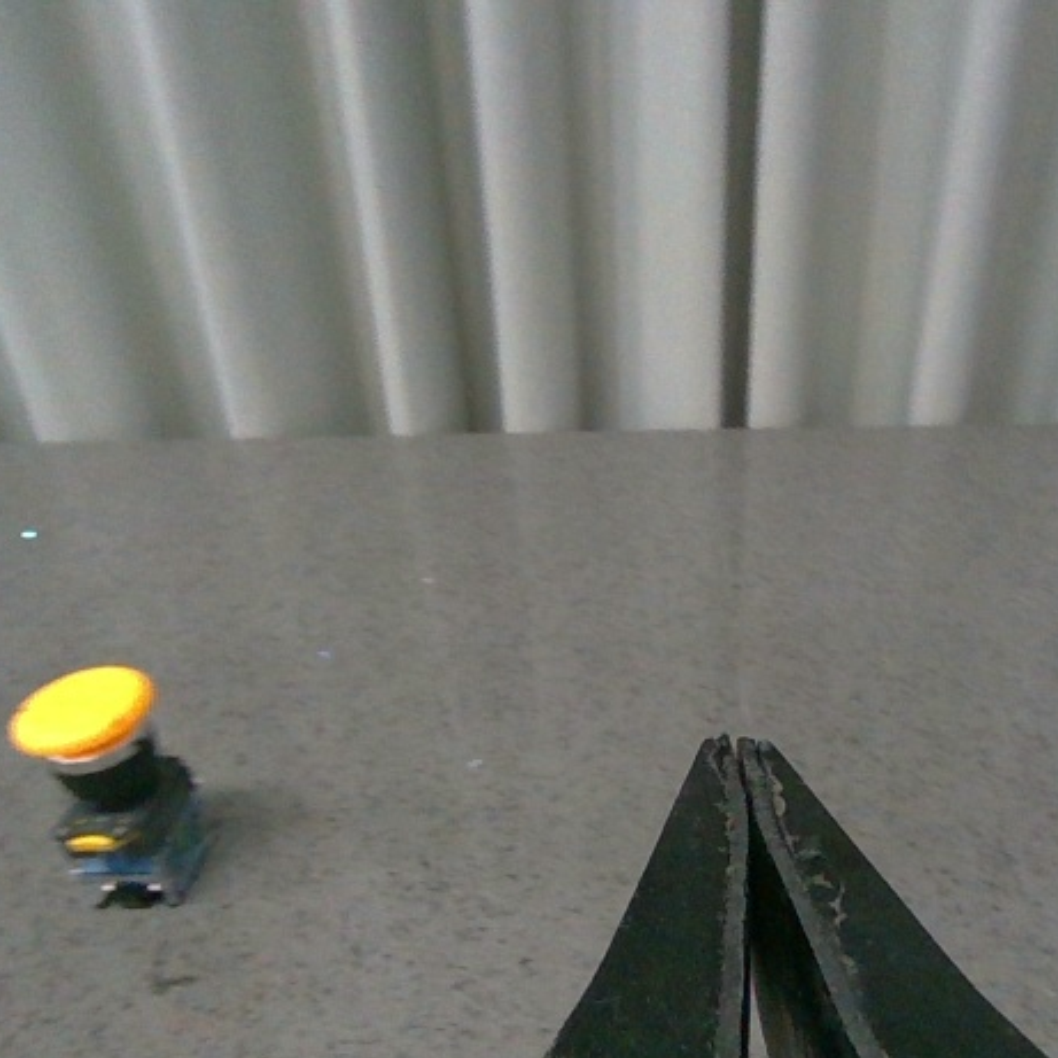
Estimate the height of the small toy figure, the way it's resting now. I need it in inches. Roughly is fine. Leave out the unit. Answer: 3
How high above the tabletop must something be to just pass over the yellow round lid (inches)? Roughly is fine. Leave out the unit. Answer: 3
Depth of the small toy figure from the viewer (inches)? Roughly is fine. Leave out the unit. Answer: 11
